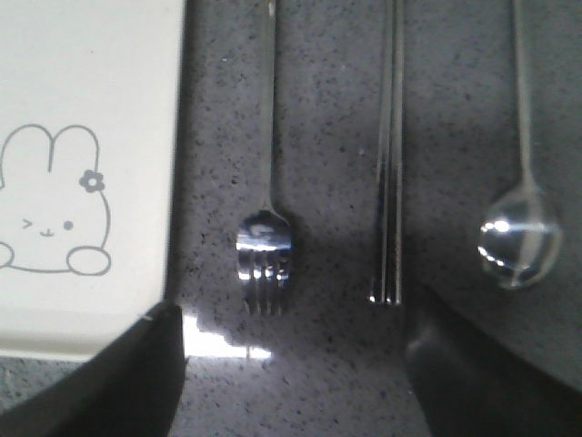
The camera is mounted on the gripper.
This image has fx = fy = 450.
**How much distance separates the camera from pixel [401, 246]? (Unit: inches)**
Close to 8.3 in.

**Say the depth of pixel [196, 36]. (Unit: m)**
Maybe 0.225 m.

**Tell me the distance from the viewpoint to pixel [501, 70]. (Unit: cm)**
Pixel [501, 70] sits about 22.1 cm away.

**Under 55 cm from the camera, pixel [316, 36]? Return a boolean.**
true

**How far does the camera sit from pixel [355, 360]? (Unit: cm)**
20.7 cm or so.

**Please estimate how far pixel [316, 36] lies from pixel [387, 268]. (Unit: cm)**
11.9 cm or so.

